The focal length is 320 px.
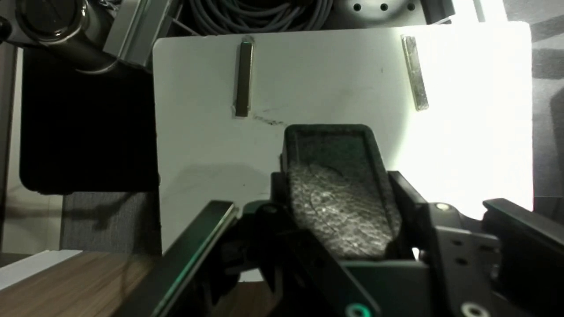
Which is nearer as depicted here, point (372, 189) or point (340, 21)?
point (372, 189)

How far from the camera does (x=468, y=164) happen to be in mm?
260

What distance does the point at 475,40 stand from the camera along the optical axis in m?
0.260

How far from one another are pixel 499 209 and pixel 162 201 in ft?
0.761

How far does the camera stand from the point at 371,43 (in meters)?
0.262

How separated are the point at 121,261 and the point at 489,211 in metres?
1.216

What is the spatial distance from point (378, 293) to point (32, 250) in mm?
1489

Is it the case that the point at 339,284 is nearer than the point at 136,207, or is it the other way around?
the point at 339,284

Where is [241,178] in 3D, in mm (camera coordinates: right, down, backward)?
(-32, 16, -263)

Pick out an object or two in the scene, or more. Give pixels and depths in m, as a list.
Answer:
- dark block [335,176]: 0.149 m

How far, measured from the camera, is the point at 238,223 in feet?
0.395

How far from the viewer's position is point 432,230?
0.104m

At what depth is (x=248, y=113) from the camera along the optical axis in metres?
0.263

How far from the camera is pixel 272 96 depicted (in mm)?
263

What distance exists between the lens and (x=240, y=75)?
0.260 metres

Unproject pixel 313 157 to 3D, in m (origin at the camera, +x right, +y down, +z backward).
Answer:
(0.016, -0.001, -0.156)

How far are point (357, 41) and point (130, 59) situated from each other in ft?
0.623

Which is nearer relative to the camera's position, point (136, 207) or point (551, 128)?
point (551, 128)
